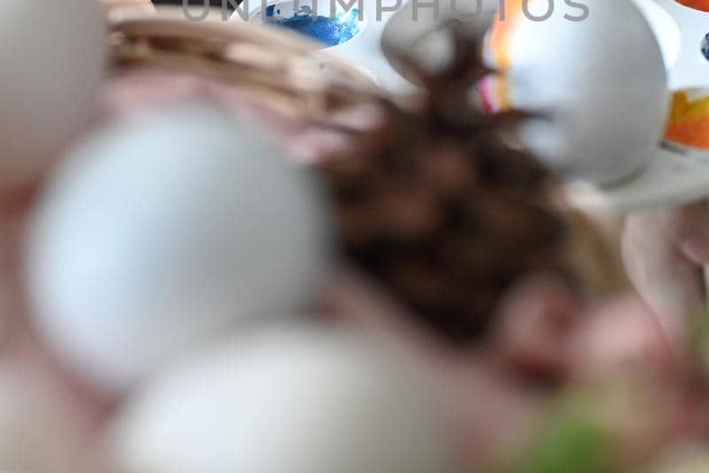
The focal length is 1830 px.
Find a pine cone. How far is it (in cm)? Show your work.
Location: (446, 197)
Endpoints: (443, 27), (471, 339)
Size in pixels = √((471 − 443)² + (339 − 27)²) = 313 px
True size ≈ 5.9 cm
Distance from the camera = focal length × true size / size in pixels = 1830 × 5.9 / 313 = 34.5 cm
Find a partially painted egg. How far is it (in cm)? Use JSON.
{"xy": [577, 73], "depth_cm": 44.7}
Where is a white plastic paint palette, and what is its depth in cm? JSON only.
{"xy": [704, 50], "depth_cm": 51.9}
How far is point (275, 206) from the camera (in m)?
0.318
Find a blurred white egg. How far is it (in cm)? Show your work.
Location: (169, 240)
Endpoints: (33, 310), (308, 172)
Size in pixels = √((308 − 33)² + (310 − 172)²) = 308 px
True size ≈ 5.3 cm
Distance from the camera = focal length × true size / size in pixels = 1830 × 5.3 / 308 = 31.5 cm
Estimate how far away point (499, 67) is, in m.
0.449
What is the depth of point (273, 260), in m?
0.317
